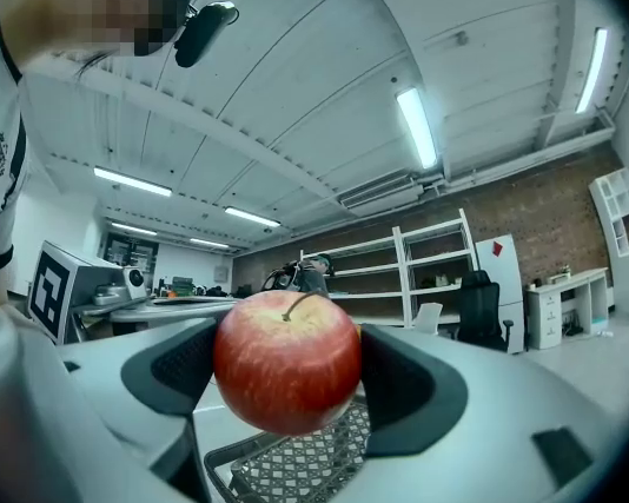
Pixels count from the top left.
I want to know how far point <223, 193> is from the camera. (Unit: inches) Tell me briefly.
Point <223, 193> sits 107.6 in from the camera.
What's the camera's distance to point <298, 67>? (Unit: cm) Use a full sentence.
Seen from the camera, point <298, 67> lies at a depth of 99.8 cm.
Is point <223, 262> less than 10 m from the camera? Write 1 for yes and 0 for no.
1
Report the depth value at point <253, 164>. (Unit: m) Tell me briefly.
In camera coordinates, point <253, 164> has a depth of 2.136 m.
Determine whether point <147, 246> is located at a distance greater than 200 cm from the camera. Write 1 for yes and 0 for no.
1
